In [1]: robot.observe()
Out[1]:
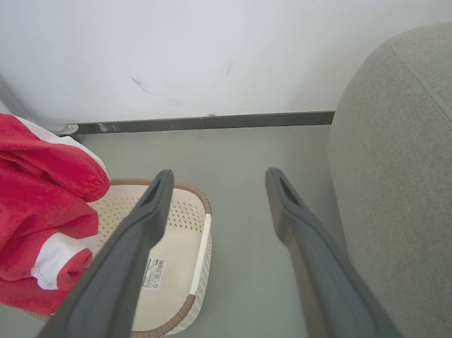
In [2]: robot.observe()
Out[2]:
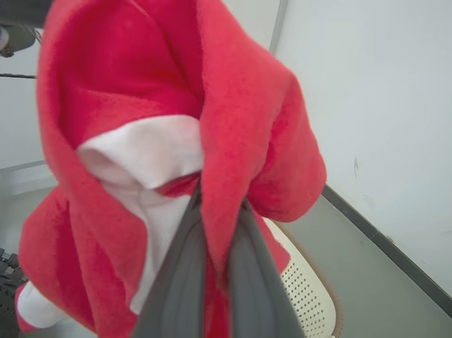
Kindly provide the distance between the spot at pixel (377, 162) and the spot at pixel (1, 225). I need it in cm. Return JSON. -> {"answer_cm": 102.5}
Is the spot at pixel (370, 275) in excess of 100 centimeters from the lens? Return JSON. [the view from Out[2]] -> {"answer": false}
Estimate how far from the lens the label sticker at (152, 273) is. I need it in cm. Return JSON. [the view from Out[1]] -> {"answer_cm": 44.6}
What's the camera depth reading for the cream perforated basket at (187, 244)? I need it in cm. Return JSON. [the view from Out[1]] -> {"answer_cm": 47.9}
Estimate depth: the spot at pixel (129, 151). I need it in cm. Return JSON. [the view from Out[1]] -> {"answer_cm": 71.2}
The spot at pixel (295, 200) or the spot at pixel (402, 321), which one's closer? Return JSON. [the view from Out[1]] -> {"answer": "spot at pixel (295, 200)"}
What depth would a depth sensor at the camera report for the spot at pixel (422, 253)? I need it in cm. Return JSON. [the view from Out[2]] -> {"answer_cm": 60.2}
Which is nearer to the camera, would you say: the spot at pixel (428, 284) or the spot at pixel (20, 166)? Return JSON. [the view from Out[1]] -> {"answer": "spot at pixel (428, 284)"}
